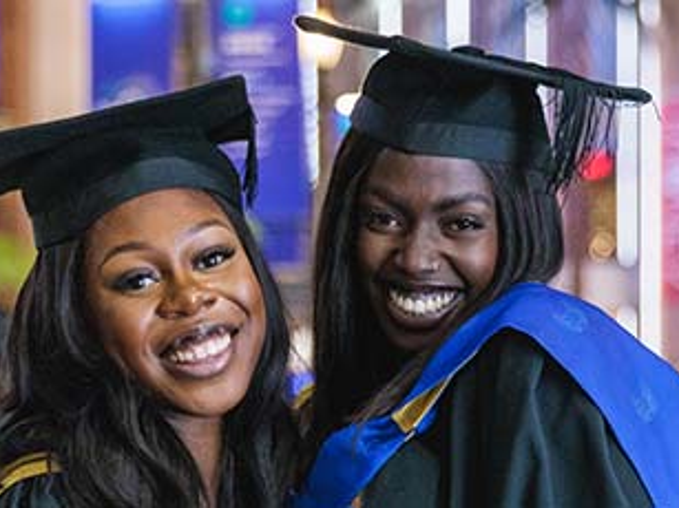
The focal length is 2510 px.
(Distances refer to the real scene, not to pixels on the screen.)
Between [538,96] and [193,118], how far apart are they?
61 cm

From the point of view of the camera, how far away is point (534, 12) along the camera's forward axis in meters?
19.3

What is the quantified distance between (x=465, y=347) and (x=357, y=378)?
380 millimetres

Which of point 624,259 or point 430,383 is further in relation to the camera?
point 624,259

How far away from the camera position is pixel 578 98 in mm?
3401

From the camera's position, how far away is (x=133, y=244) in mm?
2905

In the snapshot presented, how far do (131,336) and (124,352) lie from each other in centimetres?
3

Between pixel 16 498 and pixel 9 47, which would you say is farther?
pixel 9 47

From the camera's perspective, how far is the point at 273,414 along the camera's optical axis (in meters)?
3.13

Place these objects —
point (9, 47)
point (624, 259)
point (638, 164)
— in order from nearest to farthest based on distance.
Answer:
point (9, 47) → point (638, 164) → point (624, 259)

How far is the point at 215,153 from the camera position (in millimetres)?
3028

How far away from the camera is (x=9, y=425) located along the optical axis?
116 inches

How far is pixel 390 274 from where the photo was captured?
3.29 metres

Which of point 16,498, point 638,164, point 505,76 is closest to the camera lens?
point 16,498

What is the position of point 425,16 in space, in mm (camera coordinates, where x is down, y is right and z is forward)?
(-2283, 827, 24157)

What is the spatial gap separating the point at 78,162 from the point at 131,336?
220 millimetres

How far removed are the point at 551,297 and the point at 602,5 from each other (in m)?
19.4

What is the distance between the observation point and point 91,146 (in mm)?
2962

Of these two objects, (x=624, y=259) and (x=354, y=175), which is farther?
(x=624, y=259)

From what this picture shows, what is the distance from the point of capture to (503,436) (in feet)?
9.95

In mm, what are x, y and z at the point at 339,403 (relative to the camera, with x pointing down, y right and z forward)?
(204, 0, 3429)

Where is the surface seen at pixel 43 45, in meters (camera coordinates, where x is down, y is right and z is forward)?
(-1.04, -1.47, 12.46)

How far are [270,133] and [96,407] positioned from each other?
10630 millimetres
